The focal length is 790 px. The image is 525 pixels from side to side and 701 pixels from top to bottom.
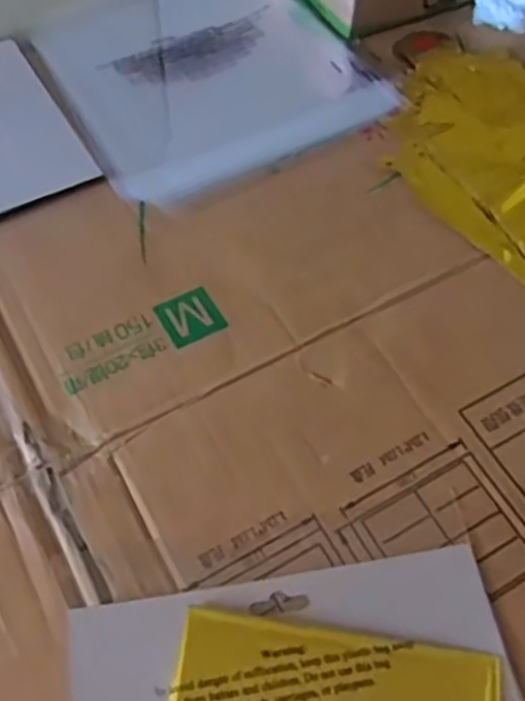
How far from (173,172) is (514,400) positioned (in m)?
0.26

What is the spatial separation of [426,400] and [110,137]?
27.5cm

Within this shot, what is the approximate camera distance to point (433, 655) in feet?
1.20

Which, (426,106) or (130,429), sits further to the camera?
(426,106)

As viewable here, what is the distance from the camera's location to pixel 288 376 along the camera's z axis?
1.435 ft

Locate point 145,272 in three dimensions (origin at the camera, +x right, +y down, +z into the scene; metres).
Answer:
(-0.071, -0.048, 0.473)

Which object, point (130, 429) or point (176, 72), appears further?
point (176, 72)

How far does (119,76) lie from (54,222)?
0.14 metres

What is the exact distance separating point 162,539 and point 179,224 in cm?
20.2

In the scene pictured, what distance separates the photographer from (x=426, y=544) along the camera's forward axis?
1.293ft

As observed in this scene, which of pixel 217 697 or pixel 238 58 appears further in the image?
pixel 238 58

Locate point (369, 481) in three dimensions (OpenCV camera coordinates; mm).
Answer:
(55, 67, 409)

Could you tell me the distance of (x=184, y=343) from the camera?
44.6cm

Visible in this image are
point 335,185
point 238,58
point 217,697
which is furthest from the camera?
point 238,58

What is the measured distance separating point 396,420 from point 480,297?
0.10 m

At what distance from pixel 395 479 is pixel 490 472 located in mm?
50

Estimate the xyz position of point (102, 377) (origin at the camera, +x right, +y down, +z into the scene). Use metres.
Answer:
(-0.088, 0.014, 0.432)

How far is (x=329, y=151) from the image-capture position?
536 millimetres

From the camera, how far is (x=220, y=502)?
1.308ft

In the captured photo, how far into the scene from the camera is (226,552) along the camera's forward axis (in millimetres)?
387

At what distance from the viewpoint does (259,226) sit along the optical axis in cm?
49.9

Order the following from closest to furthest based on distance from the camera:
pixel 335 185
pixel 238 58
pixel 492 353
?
pixel 492 353
pixel 335 185
pixel 238 58

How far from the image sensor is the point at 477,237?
49.4 cm
